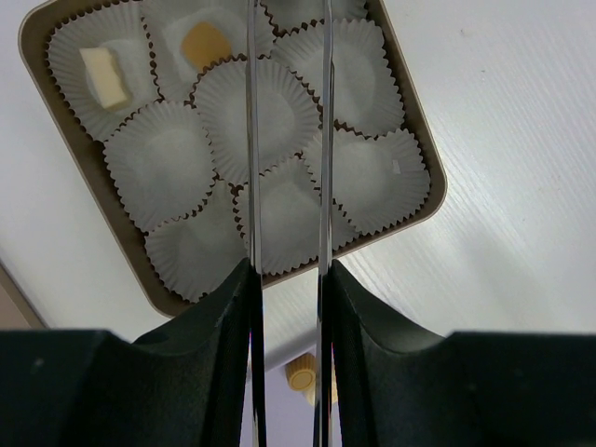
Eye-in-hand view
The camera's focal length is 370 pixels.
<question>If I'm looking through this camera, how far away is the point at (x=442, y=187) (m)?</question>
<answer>0.198 m</answer>
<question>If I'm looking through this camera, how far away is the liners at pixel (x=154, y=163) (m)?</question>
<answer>0.239 m</answer>
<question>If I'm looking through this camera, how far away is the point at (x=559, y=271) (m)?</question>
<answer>0.264 m</answer>
